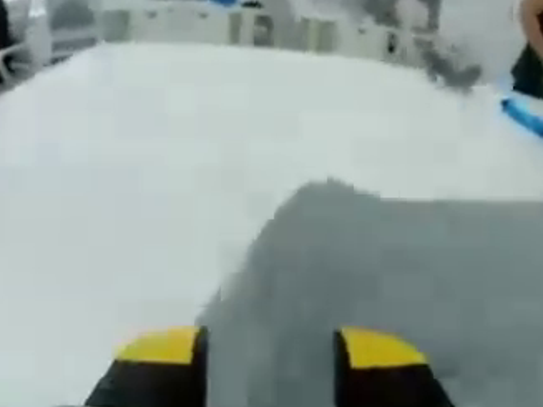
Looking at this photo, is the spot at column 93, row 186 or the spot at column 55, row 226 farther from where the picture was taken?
spot at column 93, row 186
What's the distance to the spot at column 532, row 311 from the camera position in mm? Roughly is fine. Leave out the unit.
241
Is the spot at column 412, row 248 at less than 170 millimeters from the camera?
no
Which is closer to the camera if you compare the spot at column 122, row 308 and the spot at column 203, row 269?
spot at column 122, row 308
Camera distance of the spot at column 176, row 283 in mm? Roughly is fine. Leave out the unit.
250
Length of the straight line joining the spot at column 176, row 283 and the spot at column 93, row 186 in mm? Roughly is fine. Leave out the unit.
171
